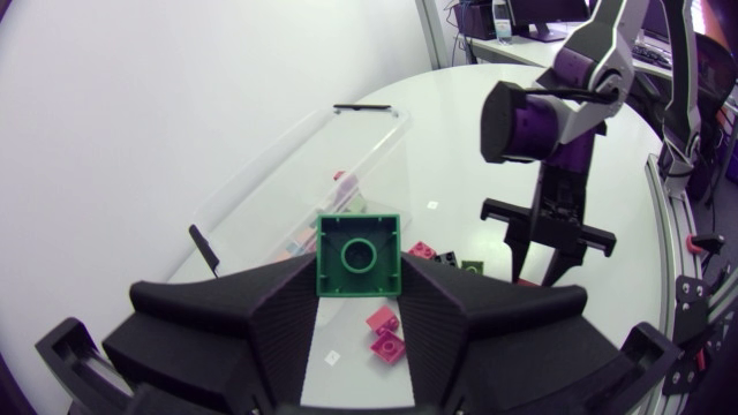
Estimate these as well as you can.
Find the true width of the green duplo brick at (358, 236). Use centimeters. A rough figure will do. Write numbers in words.
Answer:
Three centimetres.
Estimate the camera's range to the green duplo brick at (358, 236). Use centimeters. A rough figure will do. Write numbers in words.
Answer:
Ten centimetres.
